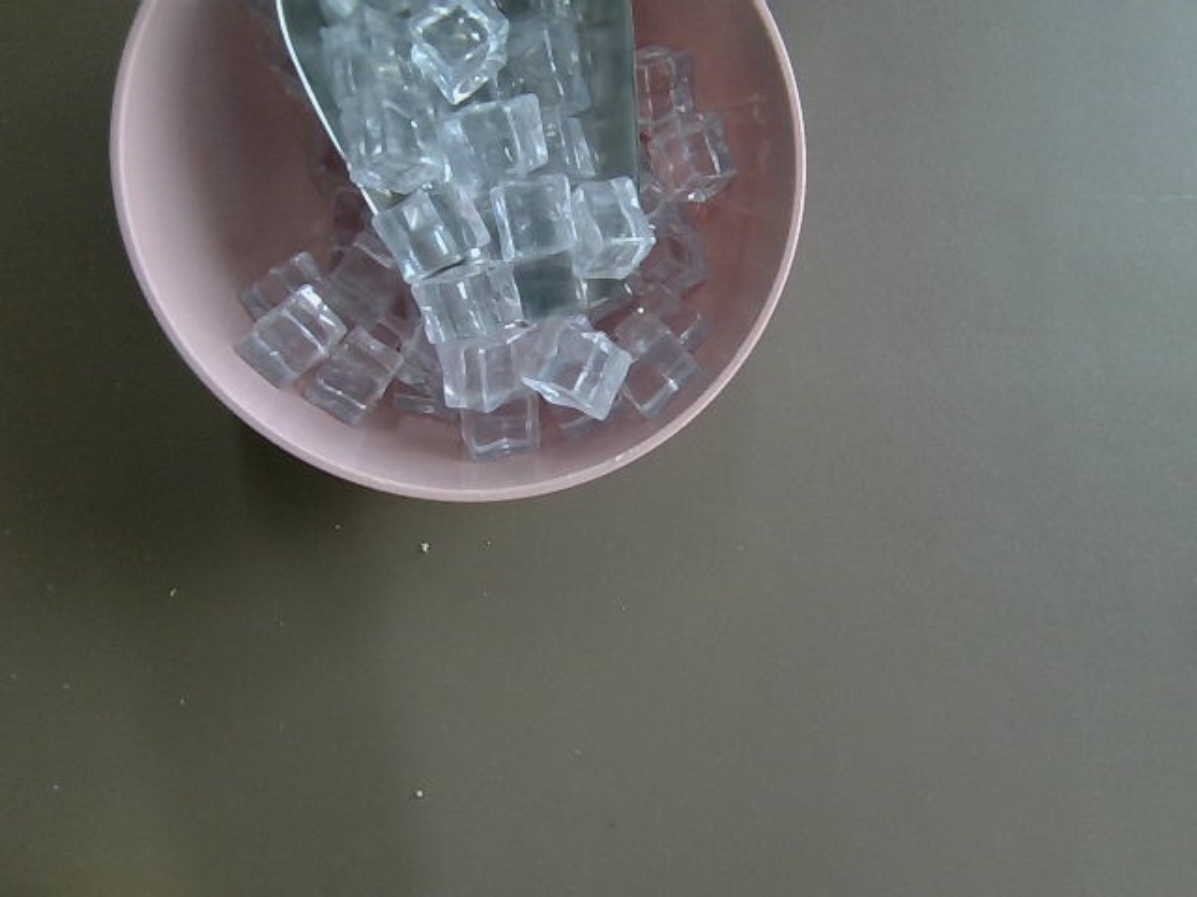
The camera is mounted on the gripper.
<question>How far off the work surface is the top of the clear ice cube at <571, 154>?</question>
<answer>Measured up from the work surface, the highest point of the clear ice cube at <571, 154> is at 8.9 cm.</answer>
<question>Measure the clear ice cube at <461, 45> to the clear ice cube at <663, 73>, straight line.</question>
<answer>The clear ice cube at <663, 73> lies at a distance from the clear ice cube at <461, 45> of about 8.1 cm.</answer>
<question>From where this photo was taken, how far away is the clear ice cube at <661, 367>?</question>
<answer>From where the picture was taken, the clear ice cube at <661, 367> is about 27.4 cm away.</answer>
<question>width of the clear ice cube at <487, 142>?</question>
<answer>Measured across, the clear ice cube at <487, 142> comes to 2.9 cm.</answer>
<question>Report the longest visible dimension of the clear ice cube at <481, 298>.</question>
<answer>The true length of the clear ice cube at <481, 298>, not its pixel size, is 2.9 cm.</answer>
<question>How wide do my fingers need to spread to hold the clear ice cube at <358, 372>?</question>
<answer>The span of the clear ice cube at <358, 372> from edge to edge is 2.0 cm.</answer>
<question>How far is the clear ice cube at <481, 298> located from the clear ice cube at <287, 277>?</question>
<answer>Going straight from the clear ice cube at <481, 298> to the clear ice cube at <287, 277> covers 7.3 cm.</answer>
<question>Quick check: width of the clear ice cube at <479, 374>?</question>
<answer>The true width of the clear ice cube at <479, 374> is 2.5 cm.</answer>
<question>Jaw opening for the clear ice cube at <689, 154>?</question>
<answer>A grasp on the clear ice cube at <689, 154> requires a jaw opening of about 2.6 cm.</answer>
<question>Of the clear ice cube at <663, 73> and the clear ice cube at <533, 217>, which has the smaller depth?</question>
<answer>Of the clear ice cube at <663, 73> and the clear ice cube at <533, 217>, nearest the camera position is the clear ice cube at <533, 217>.</answer>
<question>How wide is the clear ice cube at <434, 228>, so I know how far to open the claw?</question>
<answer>The width of the clear ice cube at <434, 228> is 2.8 cm.</answer>
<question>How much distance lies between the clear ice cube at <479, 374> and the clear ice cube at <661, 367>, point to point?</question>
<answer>The distance separating the clear ice cube at <479, 374> and the clear ice cube at <661, 367> is roughly 5.7 cm.</answer>
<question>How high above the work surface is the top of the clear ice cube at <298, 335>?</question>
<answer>Measured up from the work surface, the highest point of the clear ice cube at <298, 335> is at 7.1 cm.</answer>
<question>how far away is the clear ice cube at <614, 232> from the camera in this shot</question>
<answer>The range from the camera to the clear ice cube at <614, 232> is 25.4 cm.</answer>
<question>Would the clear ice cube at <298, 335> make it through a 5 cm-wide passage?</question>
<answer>yes</answer>
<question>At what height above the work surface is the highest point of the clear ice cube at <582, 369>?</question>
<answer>Measured up from the work surface, the highest point of the clear ice cube at <582, 369> is at 9.7 cm.</answer>
